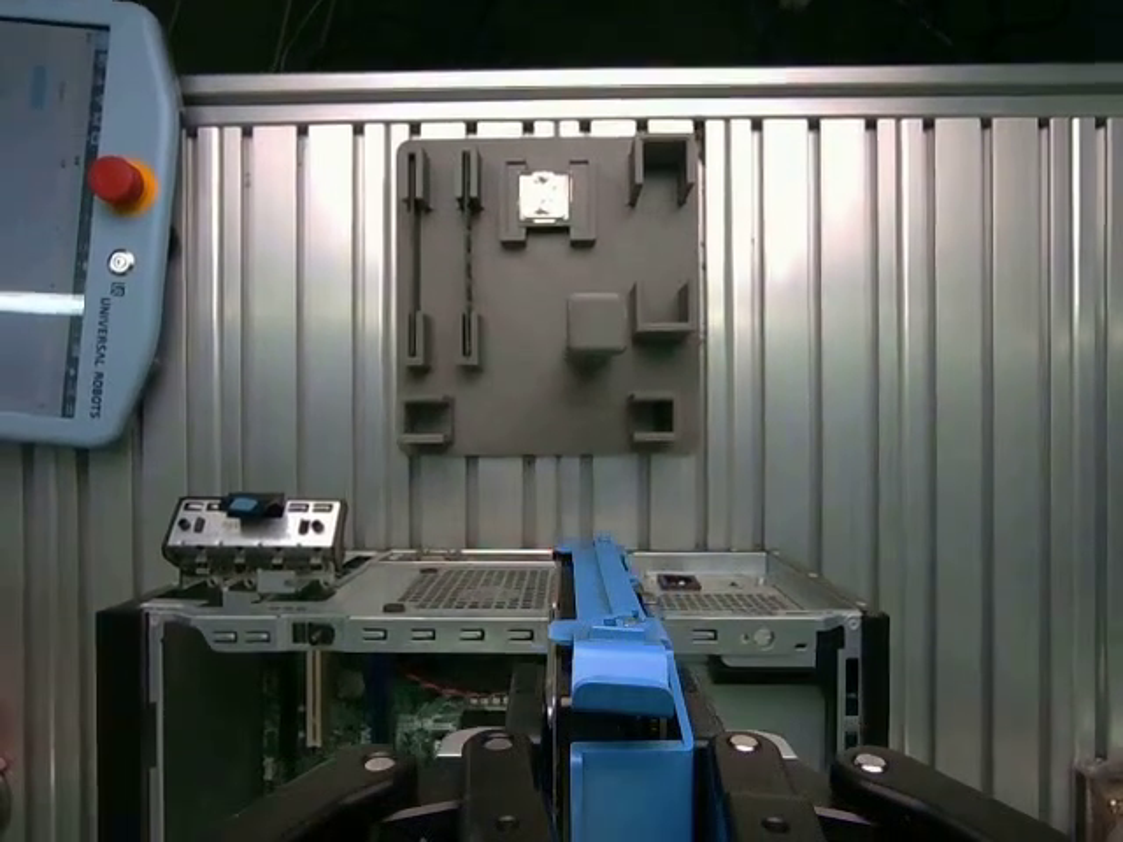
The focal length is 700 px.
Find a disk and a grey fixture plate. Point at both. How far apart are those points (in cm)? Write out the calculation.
Disk: pixel (606, 614), depth ≈ 15.7 cm
Grey fixture plate: pixel (546, 299), depth ≈ 47.4 cm
Offset across the image ≈ 13.3 cm
Depth offset = 47.4 - 15.7 = 31.7 cm
Distance = √(offset across the image² + depth offset²) = √(13.3² + 31.7²) = 34.4 cm
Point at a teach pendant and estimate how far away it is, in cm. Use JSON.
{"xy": [71, 230], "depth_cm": 45.5}
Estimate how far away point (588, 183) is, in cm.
46.5
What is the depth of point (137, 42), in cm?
45.1
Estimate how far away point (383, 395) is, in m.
0.48
